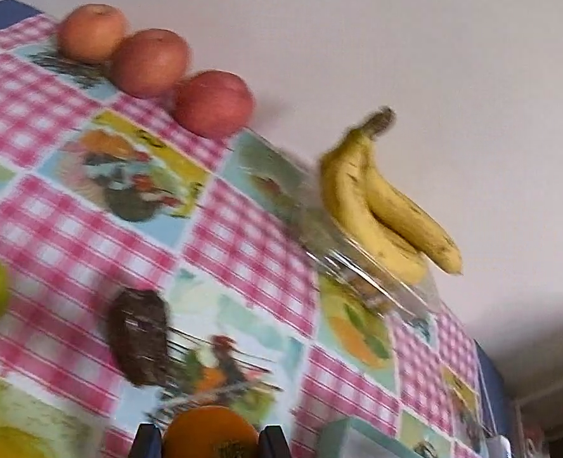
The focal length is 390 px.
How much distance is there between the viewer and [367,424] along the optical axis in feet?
0.820

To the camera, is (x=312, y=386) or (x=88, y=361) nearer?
(x=88, y=361)

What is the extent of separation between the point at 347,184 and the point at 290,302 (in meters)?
0.113

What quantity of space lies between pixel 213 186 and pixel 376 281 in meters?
0.173

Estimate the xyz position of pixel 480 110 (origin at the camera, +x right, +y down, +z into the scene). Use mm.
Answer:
(242, -157, 416)

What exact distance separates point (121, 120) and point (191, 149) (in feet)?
0.238

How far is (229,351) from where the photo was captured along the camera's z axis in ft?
0.799

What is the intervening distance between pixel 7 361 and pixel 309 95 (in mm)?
403

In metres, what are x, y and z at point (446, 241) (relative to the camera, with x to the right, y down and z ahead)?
(0.181, 0.004, 0.403)

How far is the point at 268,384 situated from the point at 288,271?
10.7 centimetres

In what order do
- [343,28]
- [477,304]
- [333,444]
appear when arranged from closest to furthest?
[333,444] < [343,28] < [477,304]

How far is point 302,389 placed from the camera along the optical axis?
0.874 ft

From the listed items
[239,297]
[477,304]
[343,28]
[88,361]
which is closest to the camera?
[88,361]

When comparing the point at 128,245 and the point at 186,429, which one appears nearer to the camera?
the point at 186,429

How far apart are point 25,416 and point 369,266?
0.298 m

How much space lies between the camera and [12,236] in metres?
0.188

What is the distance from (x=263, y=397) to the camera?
0.790ft

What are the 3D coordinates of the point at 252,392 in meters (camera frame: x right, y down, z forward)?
(-0.017, 0.106, 0.237)

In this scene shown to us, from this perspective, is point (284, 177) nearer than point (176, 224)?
No

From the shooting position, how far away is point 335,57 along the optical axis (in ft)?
1.348

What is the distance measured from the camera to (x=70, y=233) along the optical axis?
216 millimetres

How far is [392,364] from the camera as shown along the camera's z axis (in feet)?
1.187

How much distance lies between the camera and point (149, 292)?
19.7 cm
